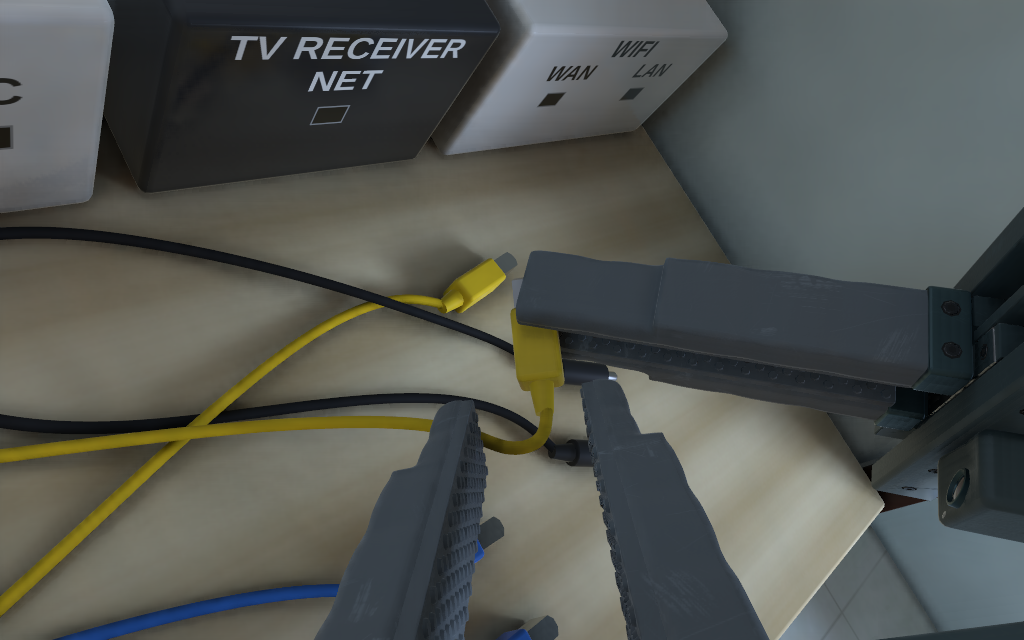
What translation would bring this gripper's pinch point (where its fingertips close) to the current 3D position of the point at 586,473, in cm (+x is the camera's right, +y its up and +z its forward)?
(2.7, -3.7, 10.4)

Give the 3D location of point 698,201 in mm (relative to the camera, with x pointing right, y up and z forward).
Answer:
(130, 82, 478)

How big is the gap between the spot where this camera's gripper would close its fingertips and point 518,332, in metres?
0.036

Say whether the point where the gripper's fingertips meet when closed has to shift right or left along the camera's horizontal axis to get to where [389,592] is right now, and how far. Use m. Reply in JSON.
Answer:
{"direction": "left", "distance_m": 0.026}

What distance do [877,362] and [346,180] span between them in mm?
228

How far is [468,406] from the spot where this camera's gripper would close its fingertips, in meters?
0.022

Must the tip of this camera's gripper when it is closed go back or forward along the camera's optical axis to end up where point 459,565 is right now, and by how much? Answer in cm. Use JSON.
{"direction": "back", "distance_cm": 6.3}

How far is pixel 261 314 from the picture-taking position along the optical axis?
0.859 feet

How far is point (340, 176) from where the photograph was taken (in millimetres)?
313

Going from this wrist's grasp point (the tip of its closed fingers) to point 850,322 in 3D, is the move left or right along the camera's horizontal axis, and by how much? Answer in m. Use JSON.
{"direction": "right", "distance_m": 0.090}

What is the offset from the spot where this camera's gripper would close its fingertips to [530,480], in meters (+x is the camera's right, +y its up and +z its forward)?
(0.001, -0.036, 0.087)

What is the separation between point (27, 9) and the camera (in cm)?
17.0

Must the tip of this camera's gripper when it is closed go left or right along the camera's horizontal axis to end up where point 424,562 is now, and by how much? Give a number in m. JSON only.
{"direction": "left", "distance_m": 0.022}

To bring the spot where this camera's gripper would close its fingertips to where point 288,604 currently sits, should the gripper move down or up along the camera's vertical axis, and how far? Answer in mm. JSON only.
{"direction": "down", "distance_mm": 59}

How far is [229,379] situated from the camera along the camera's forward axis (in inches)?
9.61

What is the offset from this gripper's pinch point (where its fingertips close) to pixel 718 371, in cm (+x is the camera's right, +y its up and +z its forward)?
(6.1, 1.5, 1.9)

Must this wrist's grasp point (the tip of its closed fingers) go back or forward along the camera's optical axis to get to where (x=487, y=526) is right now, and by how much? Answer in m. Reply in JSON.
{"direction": "forward", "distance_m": 0.051}

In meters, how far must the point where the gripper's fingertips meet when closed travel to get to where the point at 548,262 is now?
0.055

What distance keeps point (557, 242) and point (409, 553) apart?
26.6 cm

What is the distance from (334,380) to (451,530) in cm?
13.9
